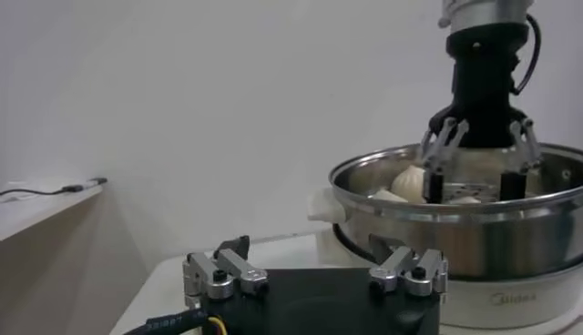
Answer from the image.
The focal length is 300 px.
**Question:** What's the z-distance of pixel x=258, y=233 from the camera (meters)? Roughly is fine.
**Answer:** 0.74 m

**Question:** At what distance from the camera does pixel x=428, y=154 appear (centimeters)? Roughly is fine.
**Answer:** 29 cm

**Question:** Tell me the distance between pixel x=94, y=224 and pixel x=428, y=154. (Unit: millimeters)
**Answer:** 745 mm

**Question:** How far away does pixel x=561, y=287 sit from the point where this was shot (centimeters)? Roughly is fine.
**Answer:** 27 cm

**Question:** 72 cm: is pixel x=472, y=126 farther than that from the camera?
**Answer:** No

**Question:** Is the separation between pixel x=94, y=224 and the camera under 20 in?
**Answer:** No

